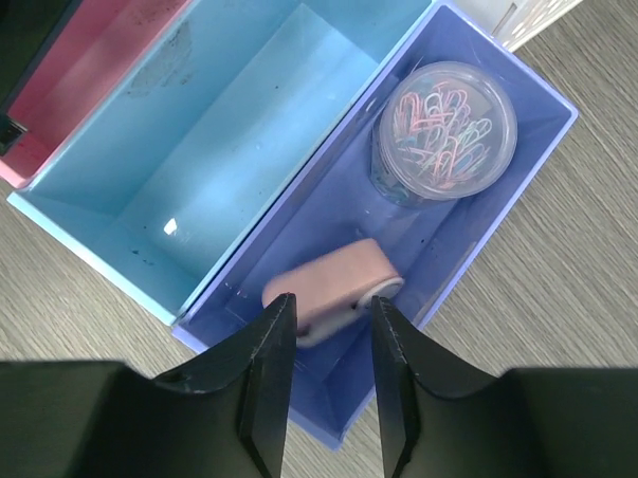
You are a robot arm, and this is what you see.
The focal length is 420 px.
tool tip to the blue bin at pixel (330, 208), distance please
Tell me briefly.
Looks like 3.6 in.

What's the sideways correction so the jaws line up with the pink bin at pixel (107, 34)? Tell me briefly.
5.0 in left, more or less.

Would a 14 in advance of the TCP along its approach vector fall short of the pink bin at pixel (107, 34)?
no

